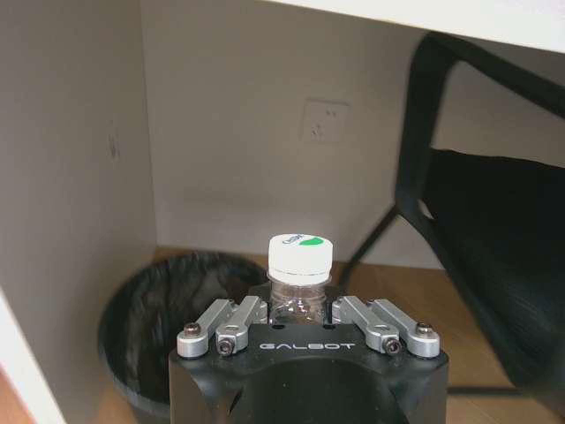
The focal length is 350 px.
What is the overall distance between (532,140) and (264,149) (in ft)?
2.040

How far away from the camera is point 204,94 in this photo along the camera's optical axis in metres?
0.674

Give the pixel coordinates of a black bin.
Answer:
(167, 318)

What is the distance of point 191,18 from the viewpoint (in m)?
0.598

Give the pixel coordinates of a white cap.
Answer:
(299, 256)

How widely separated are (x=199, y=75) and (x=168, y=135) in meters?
0.147

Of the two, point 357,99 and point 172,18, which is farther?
point 357,99

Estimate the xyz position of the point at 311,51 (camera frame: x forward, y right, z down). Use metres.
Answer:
(0.639, 0.064, -0.304)

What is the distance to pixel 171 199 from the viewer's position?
0.827 m

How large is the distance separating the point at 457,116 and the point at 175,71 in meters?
0.597

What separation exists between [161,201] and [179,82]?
0.972 ft

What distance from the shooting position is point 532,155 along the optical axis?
791mm

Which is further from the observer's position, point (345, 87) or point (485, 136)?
point (485, 136)

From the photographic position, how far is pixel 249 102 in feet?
2.249

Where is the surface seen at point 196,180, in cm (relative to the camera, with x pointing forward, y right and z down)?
(79.9, -18.6, -7.9)

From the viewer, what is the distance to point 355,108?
2.336 ft

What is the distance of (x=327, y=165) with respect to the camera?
2.594ft

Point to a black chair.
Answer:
(495, 229)

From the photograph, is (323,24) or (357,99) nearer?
(323,24)

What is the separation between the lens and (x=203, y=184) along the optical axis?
80.7 centimetres
